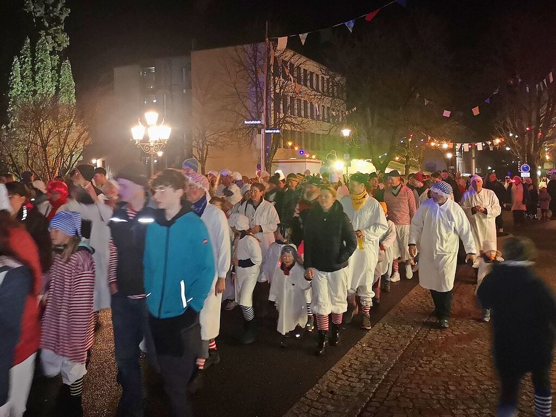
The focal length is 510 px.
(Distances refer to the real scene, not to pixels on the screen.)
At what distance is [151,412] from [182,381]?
1.24 metres

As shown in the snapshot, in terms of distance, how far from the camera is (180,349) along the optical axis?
11.6ft

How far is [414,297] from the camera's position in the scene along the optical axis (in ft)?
29.1

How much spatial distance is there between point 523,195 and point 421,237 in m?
14.6

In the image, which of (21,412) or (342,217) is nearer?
(21,412)

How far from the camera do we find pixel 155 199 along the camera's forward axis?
3605 millimetres

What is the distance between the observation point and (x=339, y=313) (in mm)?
6016

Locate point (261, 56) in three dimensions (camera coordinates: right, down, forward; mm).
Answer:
(-1205, -11042, 37250)

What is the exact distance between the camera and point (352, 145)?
43312mm

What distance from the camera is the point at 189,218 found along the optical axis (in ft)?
11.9

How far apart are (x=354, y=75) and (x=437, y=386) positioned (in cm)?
3412

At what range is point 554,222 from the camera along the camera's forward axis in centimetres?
2114

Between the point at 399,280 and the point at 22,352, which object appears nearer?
the point at 22,352

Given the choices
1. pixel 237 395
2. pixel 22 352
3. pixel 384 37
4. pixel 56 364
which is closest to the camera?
pixel 22 352

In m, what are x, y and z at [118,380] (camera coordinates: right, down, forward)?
(-1.45, 1.57, 4.66)

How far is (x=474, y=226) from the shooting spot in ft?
32.1

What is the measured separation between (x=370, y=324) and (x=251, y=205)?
2.41 m

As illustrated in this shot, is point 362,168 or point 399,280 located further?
point 362,168

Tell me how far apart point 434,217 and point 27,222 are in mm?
5070

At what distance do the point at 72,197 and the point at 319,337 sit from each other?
11.4 ft

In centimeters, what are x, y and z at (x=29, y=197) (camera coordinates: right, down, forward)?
(-321, -14, 660)

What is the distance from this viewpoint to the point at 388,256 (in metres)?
9.21

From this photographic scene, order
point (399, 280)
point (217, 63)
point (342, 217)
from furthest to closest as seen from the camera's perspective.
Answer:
point (217, 63) → point (399, 280) → point (342, 217)
